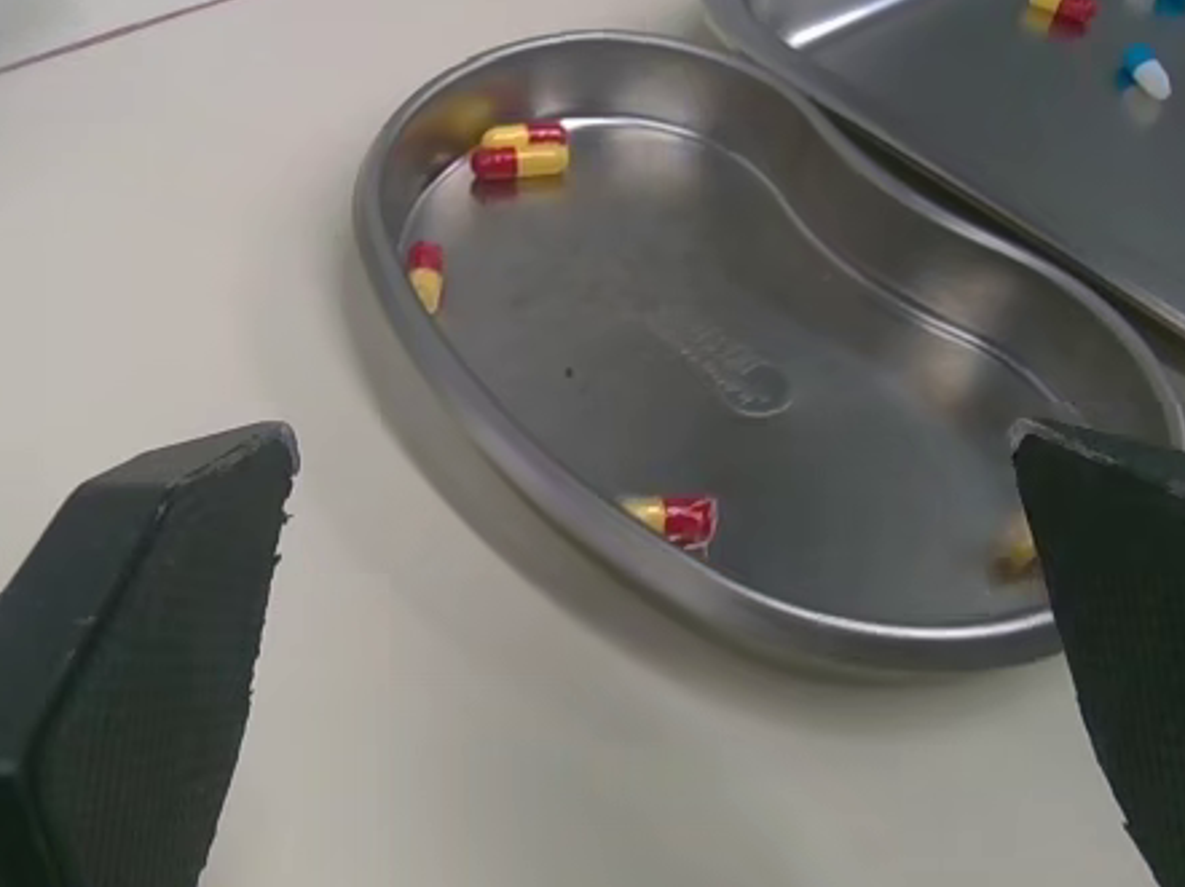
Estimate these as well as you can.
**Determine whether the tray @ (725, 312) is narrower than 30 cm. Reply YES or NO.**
YES

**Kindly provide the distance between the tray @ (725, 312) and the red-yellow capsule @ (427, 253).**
About 6.4 cm

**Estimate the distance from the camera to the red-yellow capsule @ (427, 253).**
About 22.4 cm

